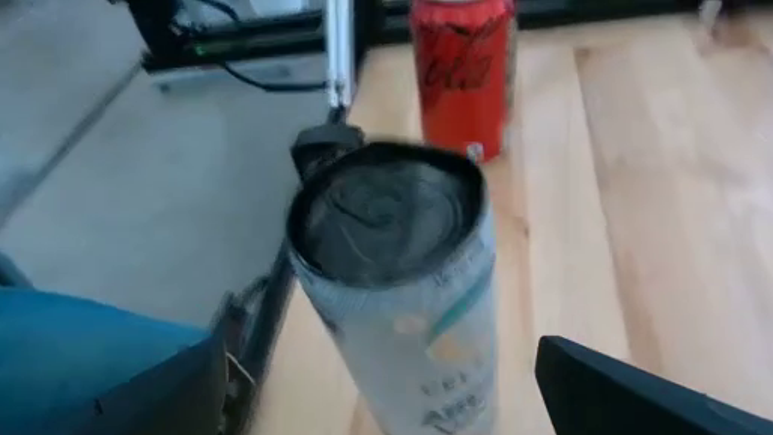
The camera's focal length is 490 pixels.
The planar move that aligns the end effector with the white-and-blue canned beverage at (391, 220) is 0 cm right and 2 cm up.
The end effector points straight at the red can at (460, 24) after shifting 6 cm right and 9 cm up.
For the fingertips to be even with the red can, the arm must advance 22 cm.
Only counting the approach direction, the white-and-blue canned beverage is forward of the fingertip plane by 3 cm.
